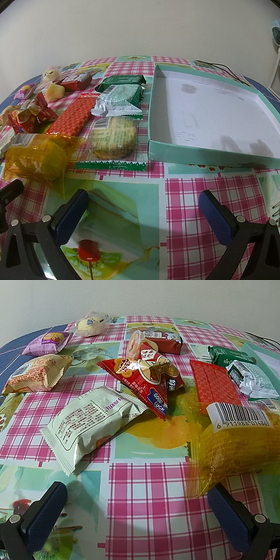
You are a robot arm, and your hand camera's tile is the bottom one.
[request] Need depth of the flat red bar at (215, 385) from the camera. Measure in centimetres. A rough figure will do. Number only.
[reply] 18
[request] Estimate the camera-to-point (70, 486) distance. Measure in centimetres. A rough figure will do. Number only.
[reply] 11
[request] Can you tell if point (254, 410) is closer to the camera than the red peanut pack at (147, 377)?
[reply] Yep.
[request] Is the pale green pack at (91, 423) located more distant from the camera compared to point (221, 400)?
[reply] Nope.
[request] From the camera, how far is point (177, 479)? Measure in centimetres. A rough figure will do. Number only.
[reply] 11
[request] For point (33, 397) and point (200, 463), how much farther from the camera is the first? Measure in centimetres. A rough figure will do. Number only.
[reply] 7
